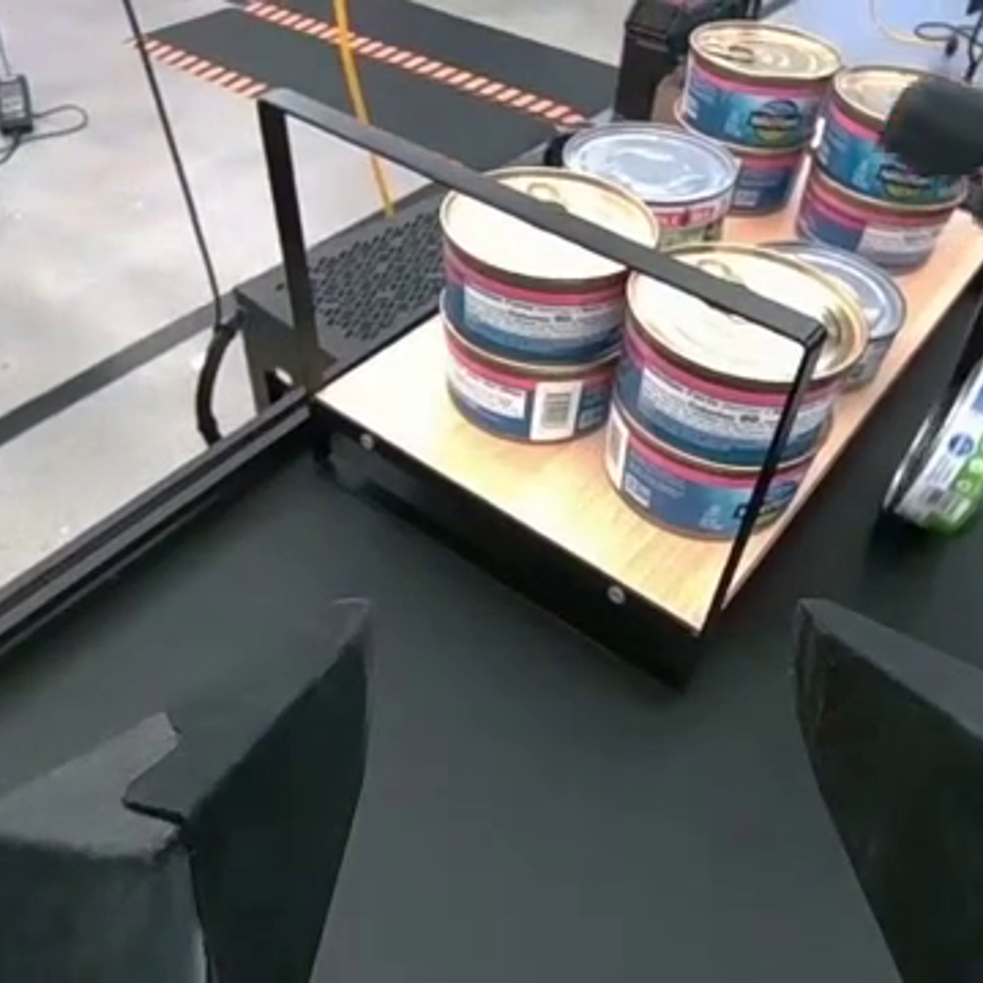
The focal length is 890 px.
in-plane offset from the tool axis to the silver-topped can seen at (x=670, y=165) = 7 centimetres to the right, then 6 centimetres up
the tin seen at (x=978, y=432) left-right relation to gripper = right
fingertip approach distance the tin seen at (x=978, y=432) = 25 centimetres
fingers to the silver-topped can seen at (x=670, y=165) forward along the gripper's pointing direction = 37 centimetres
